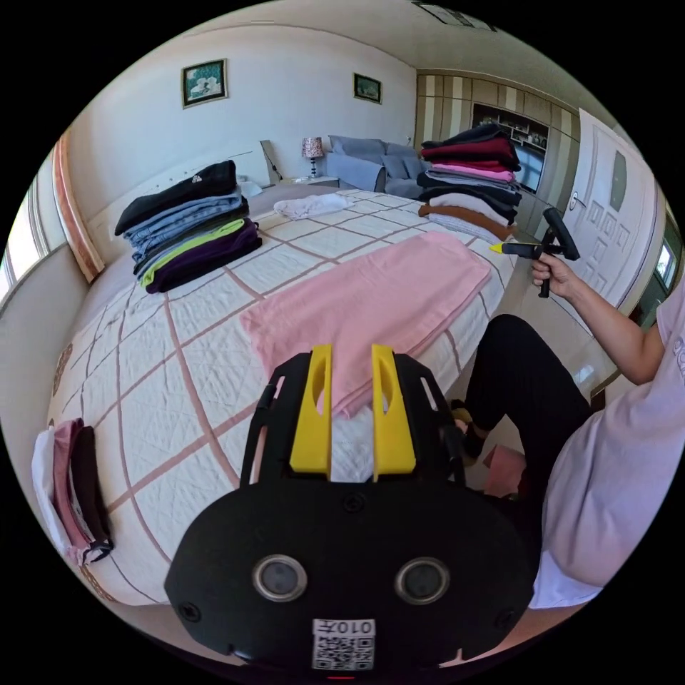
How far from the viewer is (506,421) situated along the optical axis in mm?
729

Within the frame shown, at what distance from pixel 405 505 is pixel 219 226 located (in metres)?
0.682

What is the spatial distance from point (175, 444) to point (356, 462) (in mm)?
246

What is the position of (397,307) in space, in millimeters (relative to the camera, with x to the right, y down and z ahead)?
(91, -72, 331)

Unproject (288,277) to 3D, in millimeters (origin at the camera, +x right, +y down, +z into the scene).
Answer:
(-119, -154, 408)

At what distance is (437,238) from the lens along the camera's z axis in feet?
1.606

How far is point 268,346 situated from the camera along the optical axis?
284 mm

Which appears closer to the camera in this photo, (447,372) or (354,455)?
(354,455)

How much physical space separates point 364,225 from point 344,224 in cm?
7.1

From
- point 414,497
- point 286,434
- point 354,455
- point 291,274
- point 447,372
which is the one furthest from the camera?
point 291,274

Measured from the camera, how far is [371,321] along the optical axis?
312 millimetres

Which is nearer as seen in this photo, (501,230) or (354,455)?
(354,455)

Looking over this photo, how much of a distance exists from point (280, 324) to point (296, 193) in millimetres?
1265

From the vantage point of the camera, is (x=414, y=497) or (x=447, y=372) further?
(x=447, y=372)

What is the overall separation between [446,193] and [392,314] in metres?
0.612

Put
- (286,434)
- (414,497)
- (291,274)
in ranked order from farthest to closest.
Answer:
1. (291,274)
2. (286,434)
3. (414,497)

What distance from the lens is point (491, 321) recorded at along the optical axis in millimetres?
425

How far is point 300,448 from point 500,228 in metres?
0.824

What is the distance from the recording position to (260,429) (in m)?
0.073

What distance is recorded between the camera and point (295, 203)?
2.500ft

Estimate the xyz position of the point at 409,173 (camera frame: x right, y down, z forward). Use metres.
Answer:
(0.907, -2.432, 2.055)

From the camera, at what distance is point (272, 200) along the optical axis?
0.993 meters

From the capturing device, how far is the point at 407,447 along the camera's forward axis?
0.067 meters
